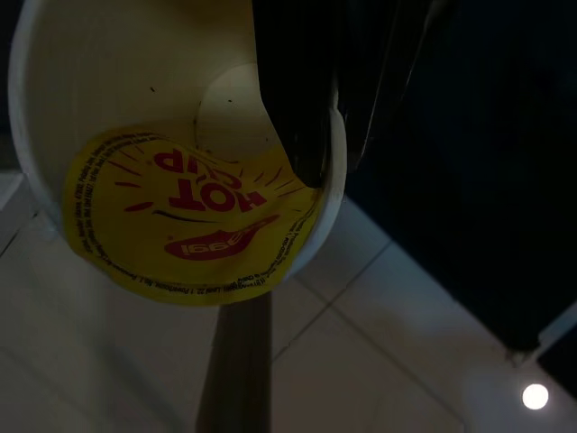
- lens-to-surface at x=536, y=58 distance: 60.9 centimetres
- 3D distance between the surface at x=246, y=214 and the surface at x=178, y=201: 2.2 centimetres
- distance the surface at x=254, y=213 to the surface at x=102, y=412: 97.7 centimetres
